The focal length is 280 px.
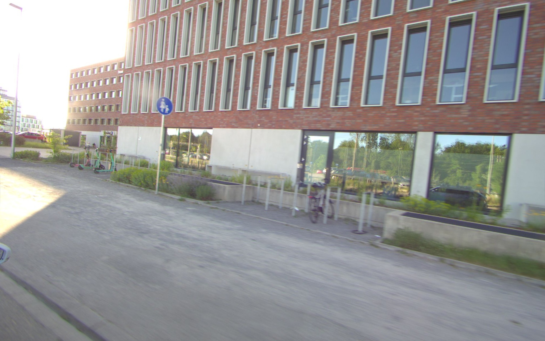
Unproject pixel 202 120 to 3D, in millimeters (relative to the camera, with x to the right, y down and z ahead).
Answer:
(-4291, -3361, 16868)

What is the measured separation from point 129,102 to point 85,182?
1316 cm

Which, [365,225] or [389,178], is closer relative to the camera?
[365,225]

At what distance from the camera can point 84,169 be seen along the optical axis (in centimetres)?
1442

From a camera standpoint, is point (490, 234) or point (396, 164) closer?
point (490, 234)

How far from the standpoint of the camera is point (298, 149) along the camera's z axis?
13.1 meters

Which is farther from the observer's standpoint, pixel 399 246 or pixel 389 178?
pixel 389 178

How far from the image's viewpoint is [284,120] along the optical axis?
13555 millimetres

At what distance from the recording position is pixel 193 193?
9.73 m

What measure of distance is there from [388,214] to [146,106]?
18.9 metres

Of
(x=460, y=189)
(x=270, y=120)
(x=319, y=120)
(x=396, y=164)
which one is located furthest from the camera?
(x=270, y=120)

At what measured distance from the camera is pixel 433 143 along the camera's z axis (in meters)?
10.1

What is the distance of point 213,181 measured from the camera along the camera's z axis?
1053cm

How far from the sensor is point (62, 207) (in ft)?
21.1

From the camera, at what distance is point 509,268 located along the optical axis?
16.3ft

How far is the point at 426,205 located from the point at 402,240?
243 cm

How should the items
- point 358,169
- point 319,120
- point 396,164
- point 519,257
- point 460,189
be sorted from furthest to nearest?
1. point 319,120
2. point 358,169
3. point 396,164
4. point 460,189
5. point 519,257

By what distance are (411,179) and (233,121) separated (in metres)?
9.38

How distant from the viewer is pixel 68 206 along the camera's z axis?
6.55 meters

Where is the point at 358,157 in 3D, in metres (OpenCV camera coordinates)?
(3.55, -0.84, 11.73)

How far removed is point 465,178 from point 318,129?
5807 mm

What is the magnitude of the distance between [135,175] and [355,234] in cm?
871

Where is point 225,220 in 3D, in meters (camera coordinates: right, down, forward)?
(-1.19, 0.99, 6.91)
